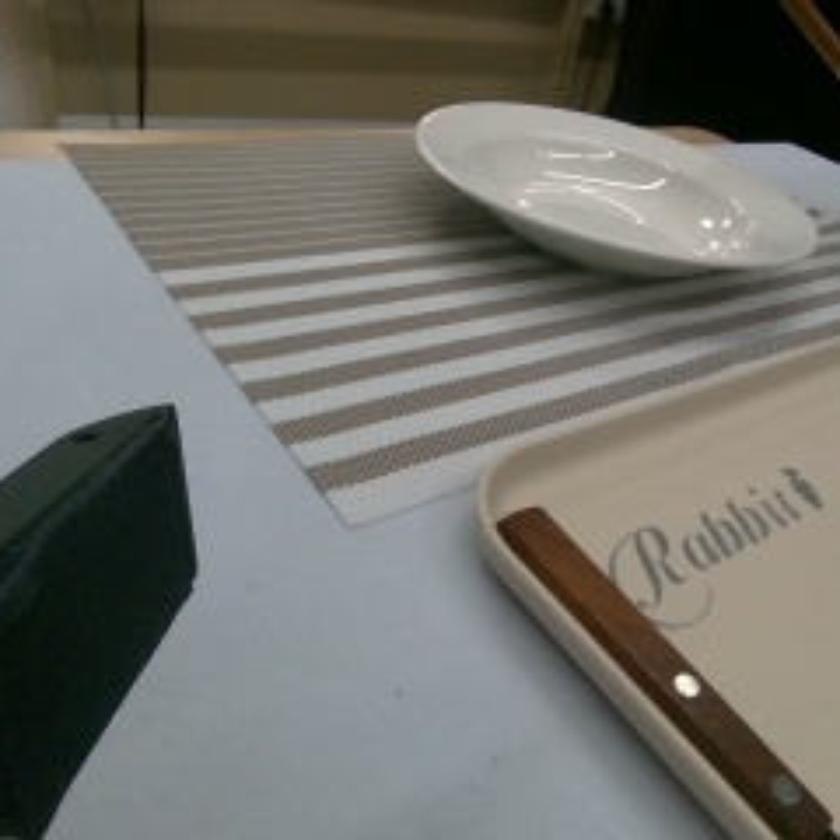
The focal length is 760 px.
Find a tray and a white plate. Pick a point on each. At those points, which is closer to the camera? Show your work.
Tray: at (747, 498), depth ≈ 24.8 cm
White plate: at (628, 201), depth ≈ 45.5 cm
Depths: 24.8 < 45.5
Closer to the camera: tray
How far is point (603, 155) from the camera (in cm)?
46.5
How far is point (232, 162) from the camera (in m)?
0.401
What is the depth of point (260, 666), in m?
0.168
